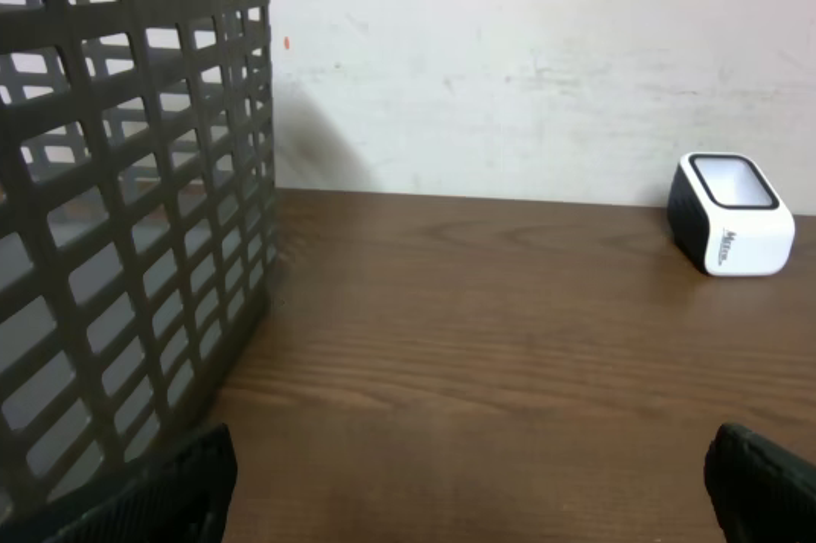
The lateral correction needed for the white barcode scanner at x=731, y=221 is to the right.
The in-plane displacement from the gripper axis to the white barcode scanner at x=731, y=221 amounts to 9.5 in to the right and 3.3 in down.
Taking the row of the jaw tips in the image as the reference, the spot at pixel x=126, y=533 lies below it.
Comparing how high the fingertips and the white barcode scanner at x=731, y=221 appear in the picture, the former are lower.
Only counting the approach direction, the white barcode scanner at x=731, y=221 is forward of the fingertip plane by 14.2 in.
